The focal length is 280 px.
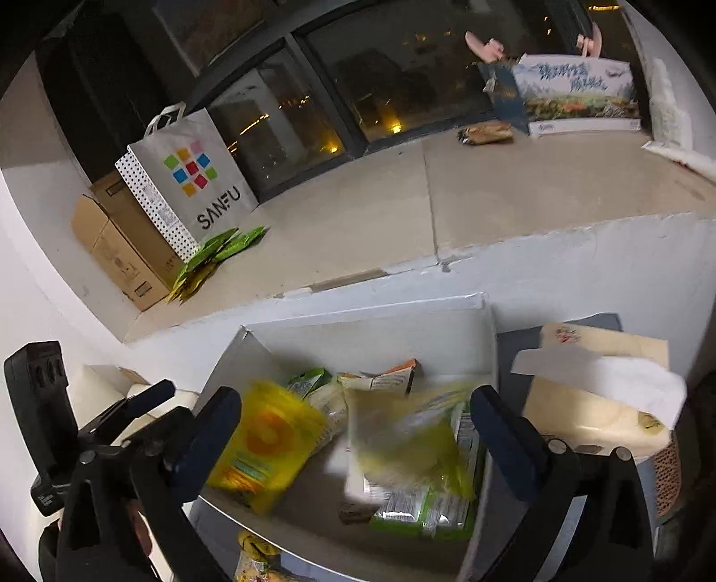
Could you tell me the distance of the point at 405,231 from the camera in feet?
0.95

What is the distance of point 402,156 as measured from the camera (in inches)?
20.11

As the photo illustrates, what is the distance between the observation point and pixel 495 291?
0.24 m

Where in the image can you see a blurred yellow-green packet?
(403, 443)

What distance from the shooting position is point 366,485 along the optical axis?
0.634ft

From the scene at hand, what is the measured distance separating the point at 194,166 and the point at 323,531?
2.765ft

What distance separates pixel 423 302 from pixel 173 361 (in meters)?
0.64

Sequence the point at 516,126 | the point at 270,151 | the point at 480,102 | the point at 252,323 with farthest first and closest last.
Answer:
the point at 270,151 > the point at 480,102 > the point at 516,126 > the point at 252,323

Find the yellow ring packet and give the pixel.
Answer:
(264, 443)

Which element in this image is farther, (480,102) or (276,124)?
(276,124)

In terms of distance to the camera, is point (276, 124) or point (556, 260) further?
point (276, 124)

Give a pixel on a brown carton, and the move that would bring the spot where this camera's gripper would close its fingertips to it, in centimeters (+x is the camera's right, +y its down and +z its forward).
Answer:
(121, 251), offset (-61.4, -19.2, 39.5)

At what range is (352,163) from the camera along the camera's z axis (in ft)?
2.13

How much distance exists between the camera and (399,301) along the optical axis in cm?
27.7

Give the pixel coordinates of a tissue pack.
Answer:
(600, 390)

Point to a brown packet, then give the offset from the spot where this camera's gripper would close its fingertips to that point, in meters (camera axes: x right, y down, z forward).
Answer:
[486, 133], offset (0.232, -0.344, 0.238)

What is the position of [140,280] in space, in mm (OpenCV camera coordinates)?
(-596, -81, 600)

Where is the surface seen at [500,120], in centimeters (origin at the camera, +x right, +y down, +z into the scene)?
(33.9, -43.6, 45.5)

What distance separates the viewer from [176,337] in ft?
1.53

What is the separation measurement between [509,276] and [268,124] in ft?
2.55

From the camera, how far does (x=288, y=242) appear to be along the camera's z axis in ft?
1.39

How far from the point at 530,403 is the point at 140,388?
129.4 centimetres
